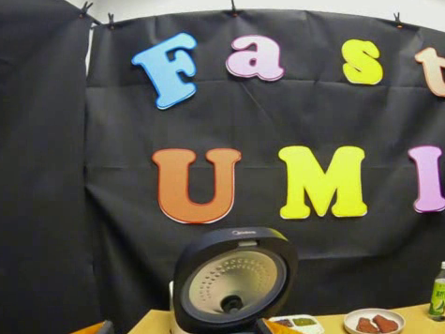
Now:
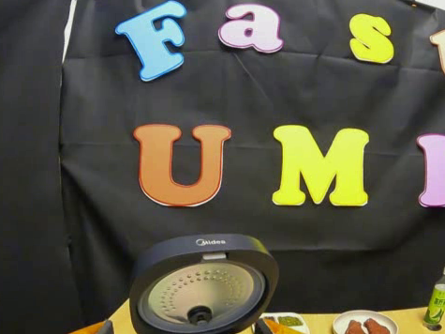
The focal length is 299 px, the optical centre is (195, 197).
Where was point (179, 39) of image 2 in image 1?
[191, 70]
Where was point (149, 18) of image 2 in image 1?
[162, 49]
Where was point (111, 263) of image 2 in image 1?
[132, 279]
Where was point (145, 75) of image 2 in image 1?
[161, 104]
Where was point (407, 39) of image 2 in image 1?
[395, 60]
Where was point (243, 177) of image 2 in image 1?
[253, 195]
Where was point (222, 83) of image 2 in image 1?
[231, 110]
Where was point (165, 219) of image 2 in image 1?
[183, 235]
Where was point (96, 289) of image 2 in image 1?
[117, 304]
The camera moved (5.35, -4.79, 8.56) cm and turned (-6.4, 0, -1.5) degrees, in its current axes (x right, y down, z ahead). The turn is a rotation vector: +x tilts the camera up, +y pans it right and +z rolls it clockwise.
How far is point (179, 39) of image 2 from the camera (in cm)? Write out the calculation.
In image 1: (191, 70)
Lens distortion: too large to triangulate
Depth: about 88.3 cm
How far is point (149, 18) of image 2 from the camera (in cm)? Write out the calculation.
In image 1: (162, 49)
Lens distortion: too large to triangulate
Depth: about 87.8 cm
